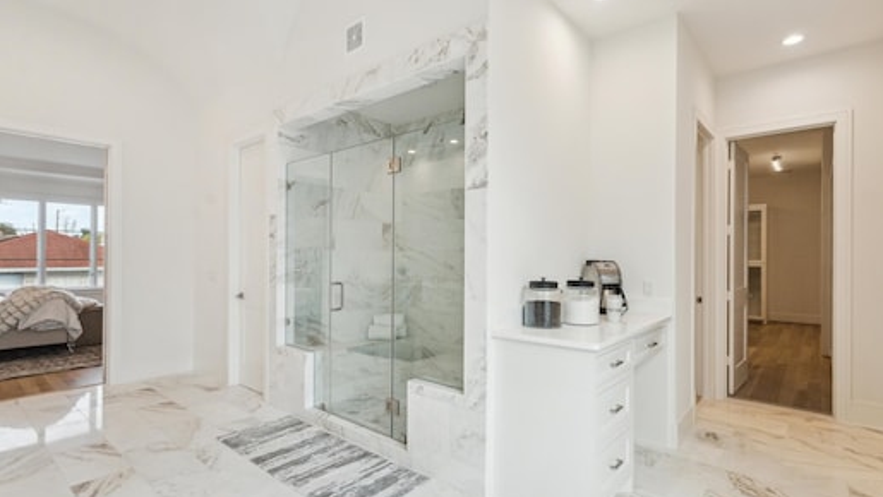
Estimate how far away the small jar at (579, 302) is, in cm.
248.2
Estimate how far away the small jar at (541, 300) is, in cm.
243.8
